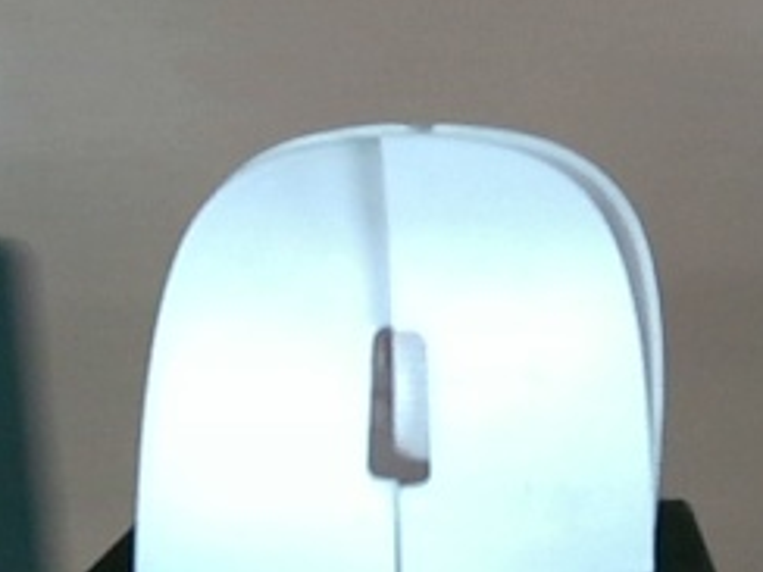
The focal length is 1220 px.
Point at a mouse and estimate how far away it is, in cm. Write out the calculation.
Pixel: (404, 376)
Edge pixels: (139, 500), (655, 500)
Size in the image = 655 - 139 = 516 px
True size ~ 5.5 cm
Depth = focal length * true size / size in the image = 1220 * 5.5 / 516 = 13.0 cm
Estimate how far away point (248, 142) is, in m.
0.400
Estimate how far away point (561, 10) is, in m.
0.399
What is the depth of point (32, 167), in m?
0.400
